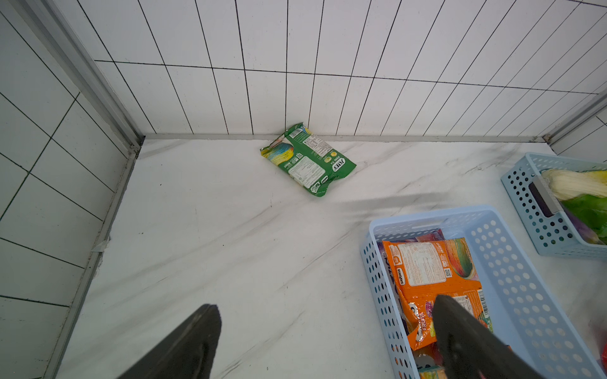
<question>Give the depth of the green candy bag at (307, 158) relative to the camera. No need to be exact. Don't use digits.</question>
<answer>forty-six centimetres</answer>
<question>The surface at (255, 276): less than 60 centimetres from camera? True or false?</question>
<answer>true</answer>
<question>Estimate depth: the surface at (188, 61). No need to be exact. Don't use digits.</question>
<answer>thirty-eight centimetres</answer>
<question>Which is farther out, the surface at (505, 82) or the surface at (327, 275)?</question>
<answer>the surface at (505, 82)</answer>
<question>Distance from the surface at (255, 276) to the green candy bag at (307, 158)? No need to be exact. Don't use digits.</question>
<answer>twenty-four centimetres</answer>
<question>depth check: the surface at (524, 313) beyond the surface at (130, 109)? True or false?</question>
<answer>false</answer>
